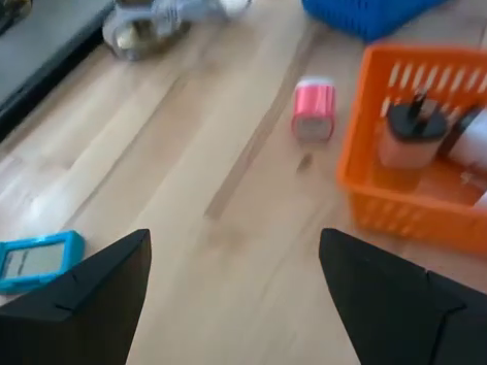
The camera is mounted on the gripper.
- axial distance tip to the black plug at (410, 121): 3.9 inches.
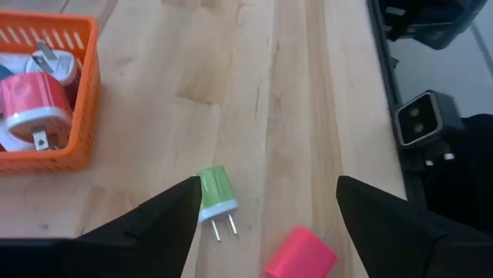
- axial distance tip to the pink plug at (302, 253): 1.3 inches.
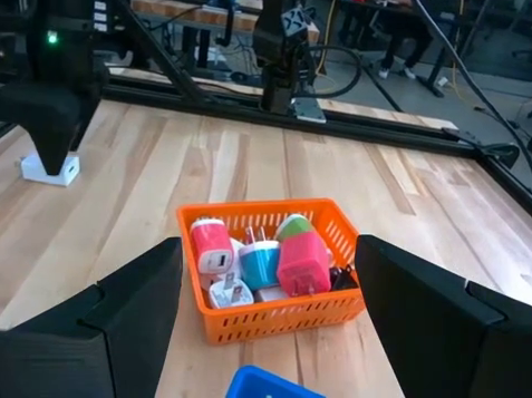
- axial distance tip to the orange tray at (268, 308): 4.2 inches.
